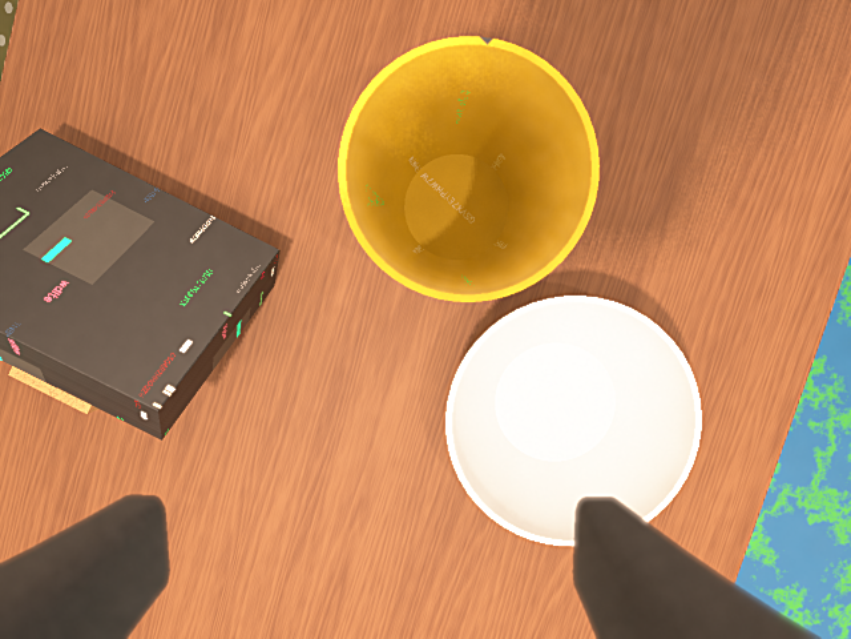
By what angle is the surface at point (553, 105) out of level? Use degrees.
approx. 89 degrees
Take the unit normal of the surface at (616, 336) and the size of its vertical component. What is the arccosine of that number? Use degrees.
approx. 56 degrees
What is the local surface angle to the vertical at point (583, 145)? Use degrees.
approx. 1 degree
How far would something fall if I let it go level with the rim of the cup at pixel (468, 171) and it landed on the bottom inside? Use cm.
approx. 13.9 cm
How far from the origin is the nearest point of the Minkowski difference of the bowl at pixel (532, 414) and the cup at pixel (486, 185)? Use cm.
approx. 2.2 cm
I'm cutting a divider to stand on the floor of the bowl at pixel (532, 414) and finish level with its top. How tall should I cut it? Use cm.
approx. 5.0 cm
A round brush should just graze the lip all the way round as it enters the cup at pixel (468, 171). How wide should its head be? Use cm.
approx. 9.2 cm
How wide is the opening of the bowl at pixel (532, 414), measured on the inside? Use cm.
approx. 13.0 cm
